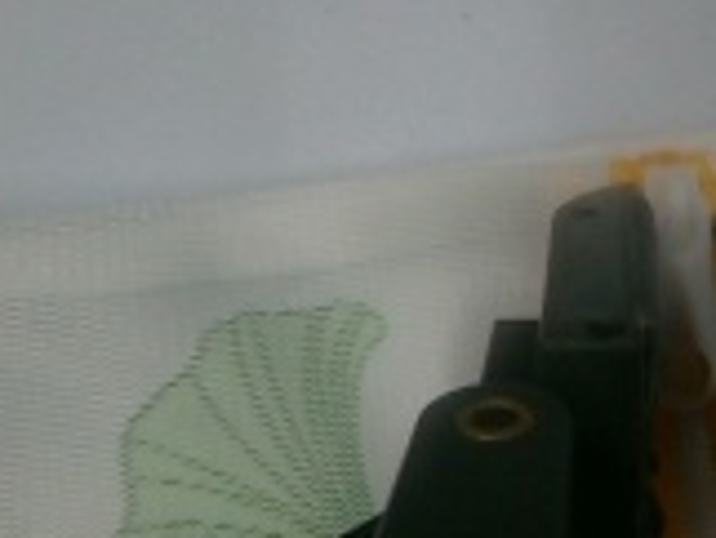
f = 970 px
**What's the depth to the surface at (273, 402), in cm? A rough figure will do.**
11 cm

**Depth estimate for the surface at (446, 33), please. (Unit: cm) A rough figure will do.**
14 cm

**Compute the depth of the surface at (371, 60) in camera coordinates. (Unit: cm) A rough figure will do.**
14 cm

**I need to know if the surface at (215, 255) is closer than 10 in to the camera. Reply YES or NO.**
YES

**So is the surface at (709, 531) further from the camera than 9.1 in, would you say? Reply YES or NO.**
NO

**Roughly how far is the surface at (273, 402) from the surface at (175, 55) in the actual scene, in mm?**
59 mm

